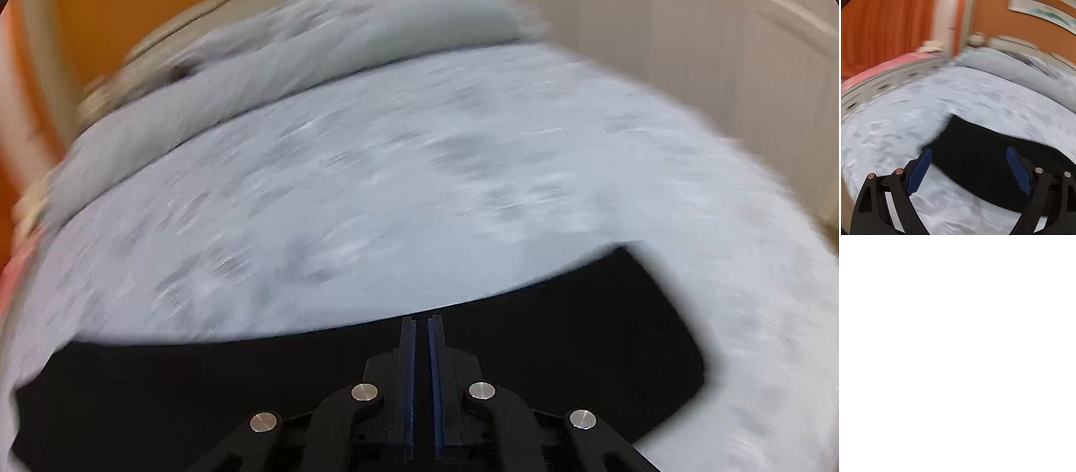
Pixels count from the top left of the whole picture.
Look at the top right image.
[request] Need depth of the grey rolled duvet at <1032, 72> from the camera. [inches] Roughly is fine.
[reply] 29 inches.
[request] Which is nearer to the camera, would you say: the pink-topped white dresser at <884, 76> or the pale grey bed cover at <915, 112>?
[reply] The pale grey bed cover.
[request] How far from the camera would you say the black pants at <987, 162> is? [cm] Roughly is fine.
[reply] 24 centimeters.
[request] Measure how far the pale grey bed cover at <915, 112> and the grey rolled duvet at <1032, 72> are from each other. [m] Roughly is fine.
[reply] 0.93 meters.
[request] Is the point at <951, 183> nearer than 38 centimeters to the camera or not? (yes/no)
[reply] Yes.
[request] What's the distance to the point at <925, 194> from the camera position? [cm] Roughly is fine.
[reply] 19 centimeters.
